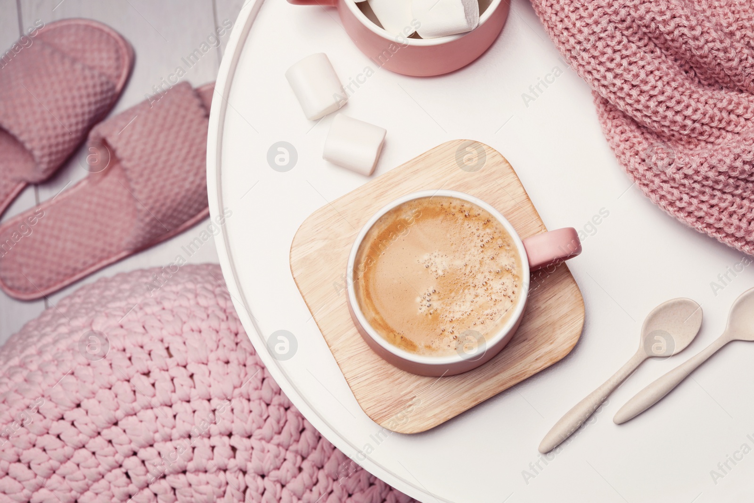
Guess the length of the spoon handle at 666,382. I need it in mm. Roughly 77 mm
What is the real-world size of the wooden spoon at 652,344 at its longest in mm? Roughly 118 mm
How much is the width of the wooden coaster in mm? Roughly 133 mm
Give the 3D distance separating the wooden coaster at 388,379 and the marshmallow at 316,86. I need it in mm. Roughly 166 mm
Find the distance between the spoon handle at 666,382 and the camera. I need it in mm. Roughly 413 mm
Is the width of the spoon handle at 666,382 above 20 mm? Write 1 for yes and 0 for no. 0
